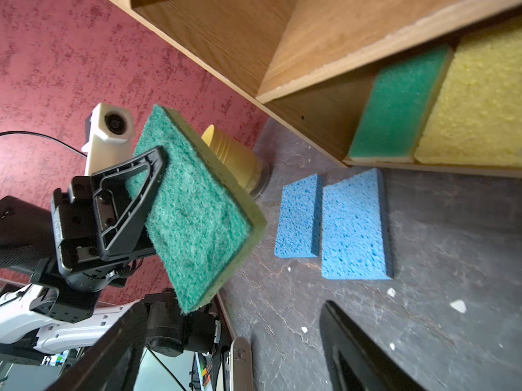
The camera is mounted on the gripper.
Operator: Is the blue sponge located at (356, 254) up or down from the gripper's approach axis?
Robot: down
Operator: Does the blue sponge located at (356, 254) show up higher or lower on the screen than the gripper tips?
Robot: higher
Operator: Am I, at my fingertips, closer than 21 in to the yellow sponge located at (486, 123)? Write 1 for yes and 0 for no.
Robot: 1
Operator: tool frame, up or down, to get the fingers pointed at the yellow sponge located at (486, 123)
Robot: up
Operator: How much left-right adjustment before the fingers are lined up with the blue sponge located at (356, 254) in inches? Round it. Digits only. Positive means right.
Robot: +6
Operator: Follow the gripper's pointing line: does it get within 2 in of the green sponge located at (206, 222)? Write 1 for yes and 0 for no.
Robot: 1
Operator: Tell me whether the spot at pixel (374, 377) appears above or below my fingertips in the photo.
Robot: below
